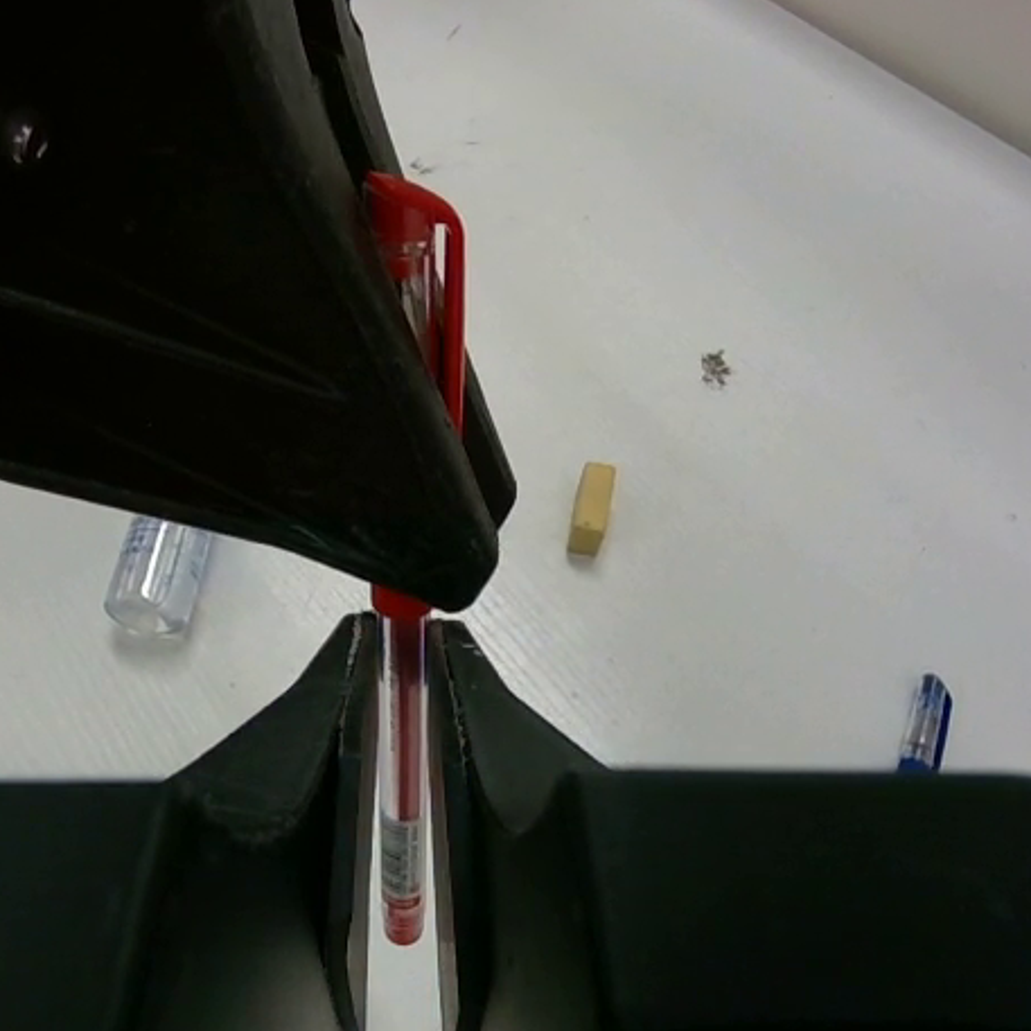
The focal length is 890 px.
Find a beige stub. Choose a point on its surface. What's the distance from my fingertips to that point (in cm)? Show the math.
Where the fingertips would meet: pixel (401, 637), depth ~ 14.9 cm
Beige stub: pixel (596, 481), depth ~ 36.2 cm
Ahead = object depth - fingertip depth = 36.2 - 14.9 = 21.3 cm
Right of the fingertips ~ 8.0 cm
Down from the fingertips ~ -3.3 cm
Straight-line distance = sqrt(ahead**2 + right**2 + down**2) = sqrt(21.3**2 + 8.0**2 + (-3.3)**2) = 23.0 cm
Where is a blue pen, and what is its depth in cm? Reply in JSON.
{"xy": [921, 752], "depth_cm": 31.9}
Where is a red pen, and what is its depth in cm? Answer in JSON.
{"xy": [411, 213], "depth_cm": 12.4}
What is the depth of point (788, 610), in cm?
35.4
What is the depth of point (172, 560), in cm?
33.9
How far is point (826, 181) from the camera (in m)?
0.488
